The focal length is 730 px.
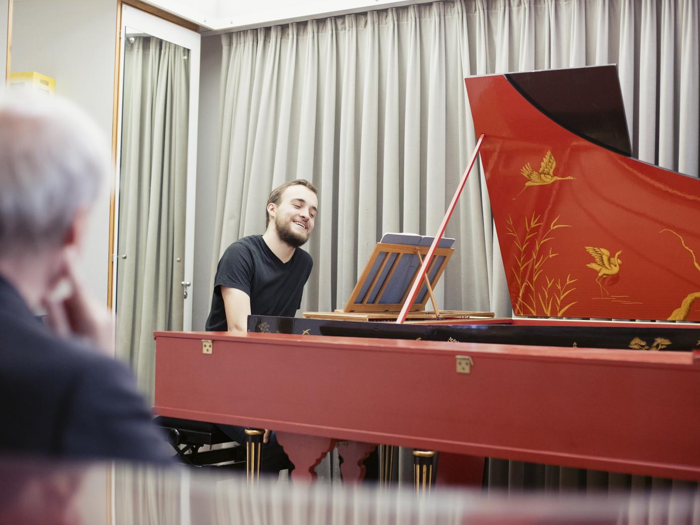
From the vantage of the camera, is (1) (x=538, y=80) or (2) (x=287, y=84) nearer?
(1) (x=538, y=80)

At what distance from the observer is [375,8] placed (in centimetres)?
363

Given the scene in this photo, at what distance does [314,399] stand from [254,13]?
9.12 ft

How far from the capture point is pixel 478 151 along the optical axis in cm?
233

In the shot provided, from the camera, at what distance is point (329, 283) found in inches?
146

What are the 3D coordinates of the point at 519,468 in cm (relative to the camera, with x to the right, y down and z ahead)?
(67, 81, 287)

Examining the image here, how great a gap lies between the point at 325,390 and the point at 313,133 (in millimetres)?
2262

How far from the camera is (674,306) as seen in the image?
2.05 meters

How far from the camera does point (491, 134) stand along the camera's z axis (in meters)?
2.24

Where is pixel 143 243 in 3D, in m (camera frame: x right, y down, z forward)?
(-1.06, -0.10, 3.78)

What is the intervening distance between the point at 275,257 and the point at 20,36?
1895 millimetres

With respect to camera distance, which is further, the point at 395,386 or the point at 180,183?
the point at 180,183

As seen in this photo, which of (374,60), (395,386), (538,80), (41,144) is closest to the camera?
(41,144)

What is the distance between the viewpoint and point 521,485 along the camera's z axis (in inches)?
114

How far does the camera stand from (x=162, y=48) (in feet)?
12.6

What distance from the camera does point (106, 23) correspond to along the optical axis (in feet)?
11.7

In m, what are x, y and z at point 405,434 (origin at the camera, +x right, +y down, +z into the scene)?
(0.13, 0.39, 1.66)

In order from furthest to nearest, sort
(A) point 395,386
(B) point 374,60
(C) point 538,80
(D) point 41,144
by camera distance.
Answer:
(B) point 374,60 → (C) point 538,80 → (A) point 395,386 → (D) point 41,144

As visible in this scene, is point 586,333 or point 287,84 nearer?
point 586,333

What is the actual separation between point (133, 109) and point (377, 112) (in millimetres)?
1223

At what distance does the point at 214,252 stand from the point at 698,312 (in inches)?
104

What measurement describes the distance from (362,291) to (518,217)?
1.85 ft

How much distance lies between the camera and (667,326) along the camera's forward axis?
1930mm
